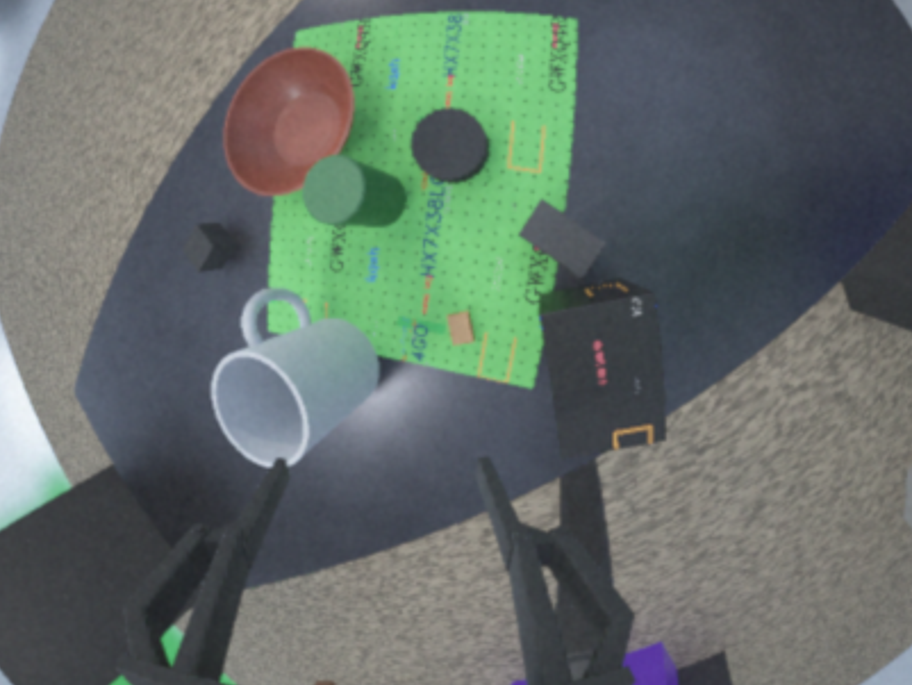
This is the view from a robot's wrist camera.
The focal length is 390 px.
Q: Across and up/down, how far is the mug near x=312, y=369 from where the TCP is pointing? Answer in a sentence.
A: In the wrist camera view, aligning the jaws with the mug near x=312, y=369 takes a move of 4.9 centimeters left and 2.7 centimeters up.
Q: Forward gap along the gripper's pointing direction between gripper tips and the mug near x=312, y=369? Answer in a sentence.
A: The mug near x=312, y=369 lies ahead of the gripper tips, along the gripper axis, by 8.0 centimeters.
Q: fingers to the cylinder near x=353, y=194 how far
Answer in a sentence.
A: From the end effector fingertips to the cylinder near x=353, y=194 it is 16.0 centimeters.
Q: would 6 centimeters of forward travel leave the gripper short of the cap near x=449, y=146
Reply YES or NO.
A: YES
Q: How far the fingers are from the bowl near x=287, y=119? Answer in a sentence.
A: Right now, the bowl near x=287, y=119 is 30.7 centimeters from the gripper tips.
